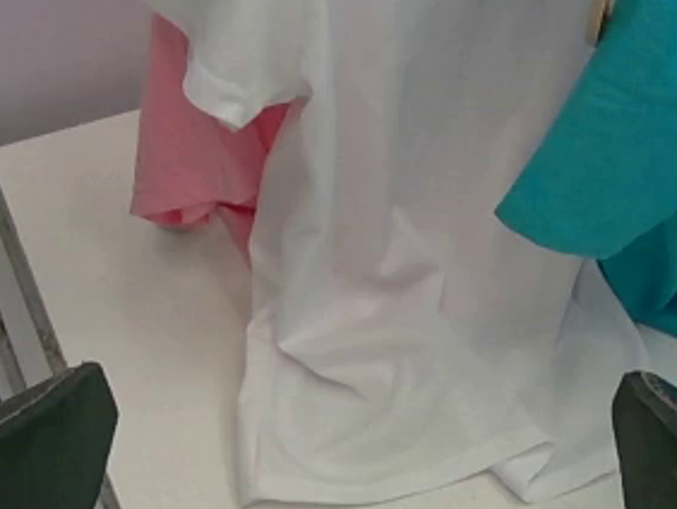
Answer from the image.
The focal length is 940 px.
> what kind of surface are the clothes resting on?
a plain white tabletop
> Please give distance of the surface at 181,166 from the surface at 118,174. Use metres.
0.229 m
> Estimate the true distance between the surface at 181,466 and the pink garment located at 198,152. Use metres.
0.206 m
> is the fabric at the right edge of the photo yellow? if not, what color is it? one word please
teal
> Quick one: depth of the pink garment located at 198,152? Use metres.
0.627 m
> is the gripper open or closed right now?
it's wide open
